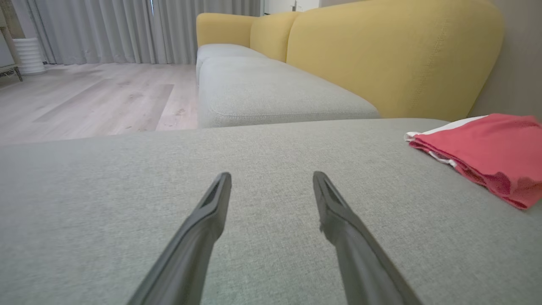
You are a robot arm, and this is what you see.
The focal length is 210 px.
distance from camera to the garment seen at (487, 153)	25.2 cm
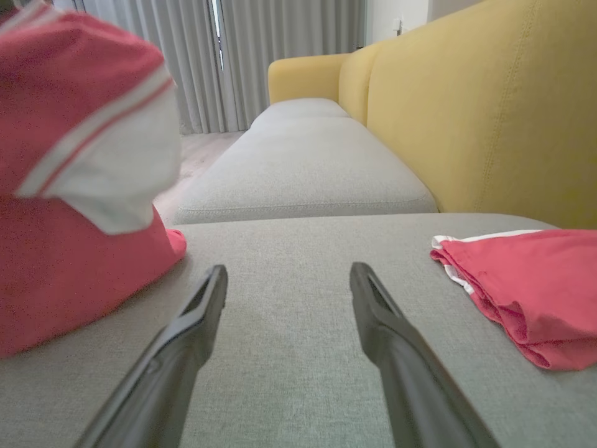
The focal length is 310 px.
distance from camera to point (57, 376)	19.9 cm
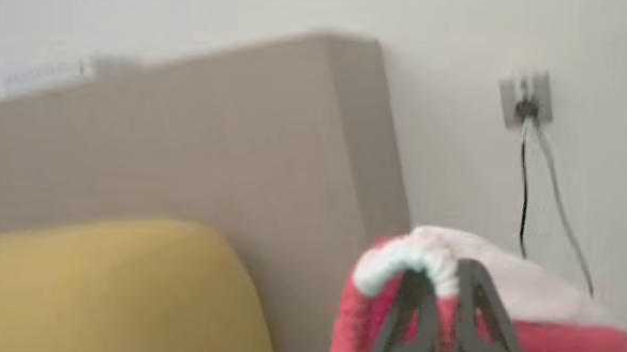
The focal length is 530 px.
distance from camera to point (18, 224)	105.5 cm
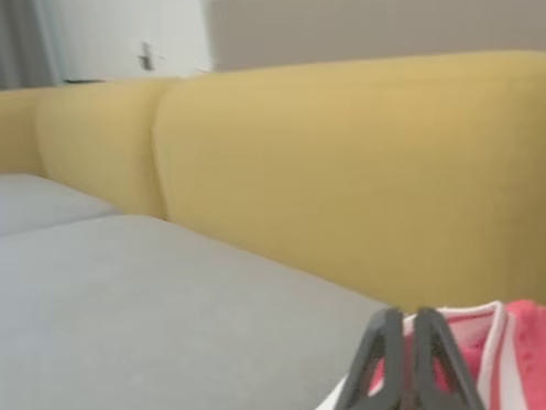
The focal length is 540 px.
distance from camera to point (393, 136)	76.7 cm
